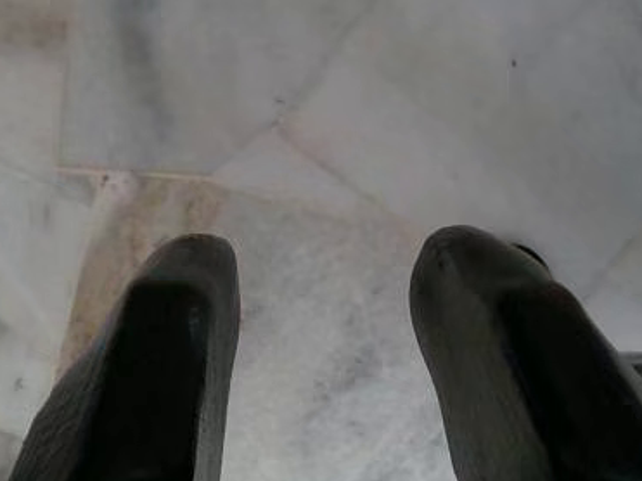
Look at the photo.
Please report the distance between the lens and the surface at 499,92. Give it in centimetres. Round it.
67 centimetres
what depth is the surface at 592,199 at
Give it in centimetres. Round it.
66 centimetres
What's the depth to the surface at 346,314? Give it in centimetres. Round it.
69 centimetres
How far is the surface at 340,421 from where the picture was taken? Give it in centimetres. Round it.
69 centimetres
how far between the surface at 499,92 and the surface at 592,199
Give it in centimetres. Round it.
13 centimetres
